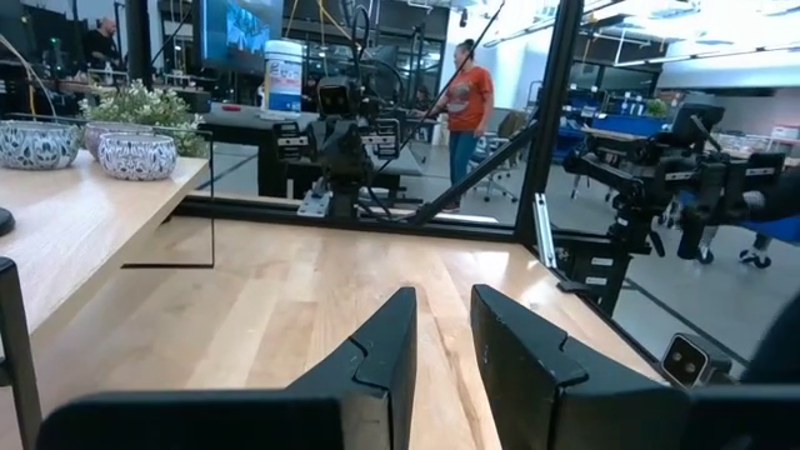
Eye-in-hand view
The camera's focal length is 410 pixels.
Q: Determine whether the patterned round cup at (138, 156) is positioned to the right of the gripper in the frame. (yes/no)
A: No.
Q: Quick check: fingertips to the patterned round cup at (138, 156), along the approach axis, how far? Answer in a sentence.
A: The axial distance from the jaws to the patterned round cup at (138, 156) is 0.259 m.
